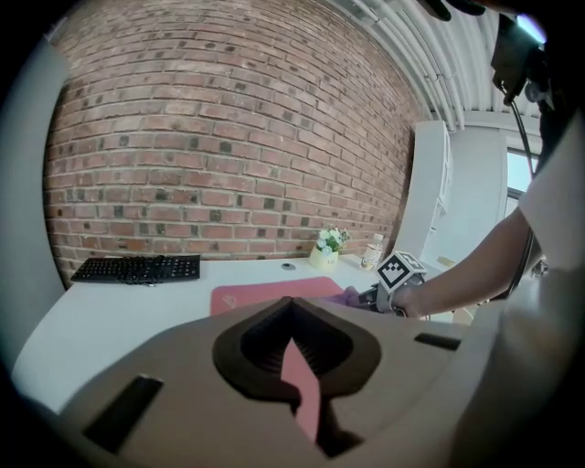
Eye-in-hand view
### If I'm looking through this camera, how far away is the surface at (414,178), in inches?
The camera is 34.7 in from the surface at (414,178).

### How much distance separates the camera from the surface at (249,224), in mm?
Depth: 514 mm.

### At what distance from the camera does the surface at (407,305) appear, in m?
I'd estimate 0.202 m.

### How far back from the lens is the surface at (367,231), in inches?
About 35.3 in from the camera.

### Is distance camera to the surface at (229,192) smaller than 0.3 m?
no

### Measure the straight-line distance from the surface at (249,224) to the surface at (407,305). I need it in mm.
The distance is about 526 mm.

